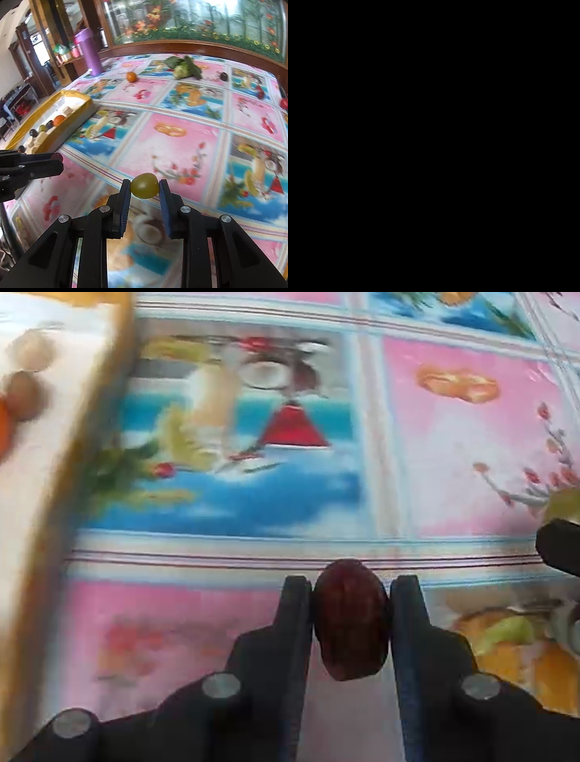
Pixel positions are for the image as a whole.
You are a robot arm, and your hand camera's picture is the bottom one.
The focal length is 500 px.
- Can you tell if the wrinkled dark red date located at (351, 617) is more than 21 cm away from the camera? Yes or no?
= no
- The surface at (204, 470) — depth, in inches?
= 8.4
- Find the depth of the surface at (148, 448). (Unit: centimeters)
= 21.3
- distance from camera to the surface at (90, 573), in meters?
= 0.185
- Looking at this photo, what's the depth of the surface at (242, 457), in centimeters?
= 21.9
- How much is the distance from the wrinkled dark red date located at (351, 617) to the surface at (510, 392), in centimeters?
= 21.5
